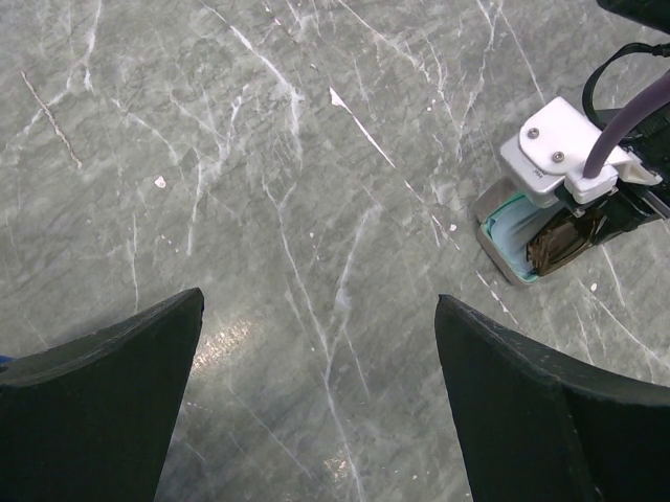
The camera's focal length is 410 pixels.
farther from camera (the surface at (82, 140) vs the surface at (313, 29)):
the surface at (313, 29)
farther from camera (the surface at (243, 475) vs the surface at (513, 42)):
the surface at (513, 42)
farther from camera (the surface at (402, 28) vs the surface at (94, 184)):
the surface at (402, 28)
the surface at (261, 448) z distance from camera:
30.7 cm
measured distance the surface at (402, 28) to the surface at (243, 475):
43.4 cm
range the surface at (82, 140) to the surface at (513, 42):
43.4 cm
